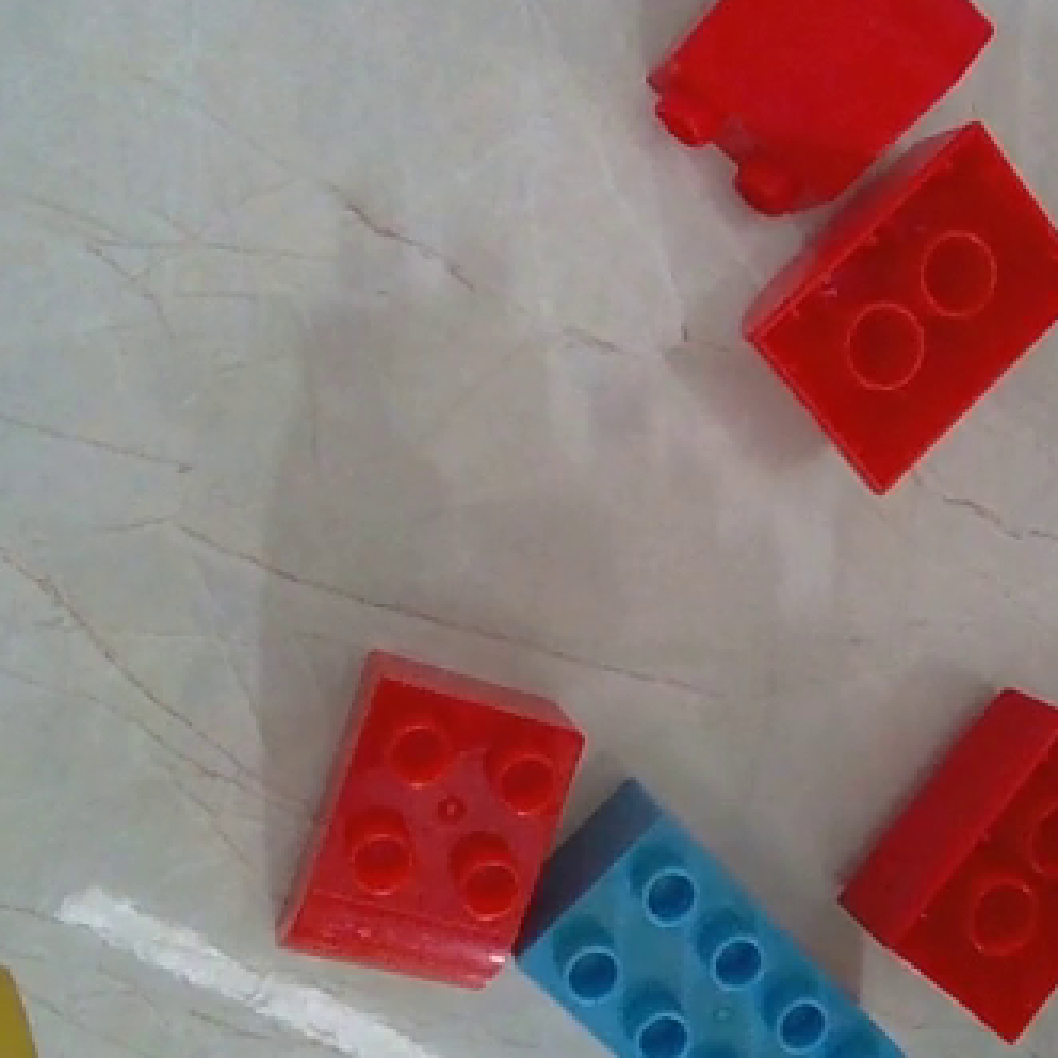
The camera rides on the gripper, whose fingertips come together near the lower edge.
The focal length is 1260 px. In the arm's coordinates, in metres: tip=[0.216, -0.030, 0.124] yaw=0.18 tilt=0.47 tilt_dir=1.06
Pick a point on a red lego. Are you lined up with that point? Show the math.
Red lego: pixel (433, 819)
Spot straight below the gripper: (460, 743)
Error right in the picture ≈ -0.004 m
Error up in the picture ≈ -0.011 m
Picture right, in the arm's axes = (cos(yaw), sin(yaw)) = (cos(0.18), sin(0.18)) = (0.984, 0.179)
Picture up, in the arm's axes = (-sin(yaw), cos(yaw)) = (-0.179, 0.984)
Move = error right × picture right + error up × picture up = -0.004 × (0.984, 0.179) + (-0.011) × (-0.179, 0.984) = (-0.002, -0.012) m
New position = tip + move = (0.216, -0.030) + (-0.002, -0.012) = (0.214, -0.042) m
Length of the move = √((-0.002)² + (-0.012)²) = 0.012 m
Lined up (within 0.02 m)? 0.012 < 0.02, so yes
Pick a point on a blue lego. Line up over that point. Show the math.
Blue lego: pixel (714, 989)
Spot straight below the gripper: (460, 743)
Error right in the picture ≈ 0.039 m
Error up in the picture ≈ -0.043 m
Picture right, in the arm's axes = (cos(yaw), sin(yaw)) = (cos(0.18), sin(0.18)) = (0.984, 0.179)
Picture up, in the arm's axes = (-sin(yaw), cos(yaw)) = (-0.179, 0.984)
Move = error right × picture right + error up × picture up = 0.039 × (0.984, 0.179) + (-0.043) × (-0.179, 0.984) = (0.046, -0.035) m
New position = tip + move = (0.216, -0.030) + (0.046, -0.035) = (0.262, -0.065) m
Length of the move = √(0.046² + (-0.035)²) = 0.058 m
Lined up before moving (within 0.02 m)? 0.058 ≥ 0.02, so no
